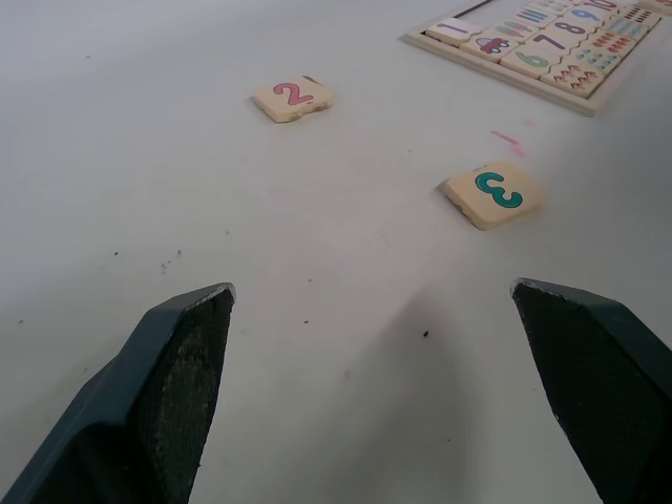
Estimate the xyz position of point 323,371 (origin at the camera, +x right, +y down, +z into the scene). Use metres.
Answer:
(-0.003, 0.034, 0.117)

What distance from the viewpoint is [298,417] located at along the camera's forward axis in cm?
10.8

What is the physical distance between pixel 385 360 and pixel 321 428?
0.089 feet

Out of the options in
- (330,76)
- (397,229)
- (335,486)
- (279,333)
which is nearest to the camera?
(335,486)

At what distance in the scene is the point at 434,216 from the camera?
16.3cm

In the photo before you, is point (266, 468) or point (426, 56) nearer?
point (266, 468)

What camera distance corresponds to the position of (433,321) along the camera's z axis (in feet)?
0.428

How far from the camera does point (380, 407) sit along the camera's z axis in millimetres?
112

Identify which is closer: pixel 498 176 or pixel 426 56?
pixel 498 176

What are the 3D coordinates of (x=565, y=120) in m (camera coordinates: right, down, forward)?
(0.124, -0.070, 0.220)

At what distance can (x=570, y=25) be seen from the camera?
30.1cm

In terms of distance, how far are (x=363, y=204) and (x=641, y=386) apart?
0.115 metres

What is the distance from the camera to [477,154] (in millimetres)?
192

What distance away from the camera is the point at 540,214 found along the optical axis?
169 millimetres

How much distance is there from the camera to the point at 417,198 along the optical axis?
0.552 ft

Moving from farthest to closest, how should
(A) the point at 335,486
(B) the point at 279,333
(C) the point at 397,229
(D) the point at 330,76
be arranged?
(D) the point at 330,76 → (C) the point at 397,229 → (B) the point at 279,333 → (A) the point at 335,486

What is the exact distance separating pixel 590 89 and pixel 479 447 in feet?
0.742

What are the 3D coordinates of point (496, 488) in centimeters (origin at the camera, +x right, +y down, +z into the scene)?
(3.9, 5.8, 10.0)

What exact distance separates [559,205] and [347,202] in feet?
0.297

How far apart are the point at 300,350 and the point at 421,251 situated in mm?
58

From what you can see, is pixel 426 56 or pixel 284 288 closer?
pixel 284 288

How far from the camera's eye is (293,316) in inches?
5.04

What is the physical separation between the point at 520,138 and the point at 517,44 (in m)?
0.106
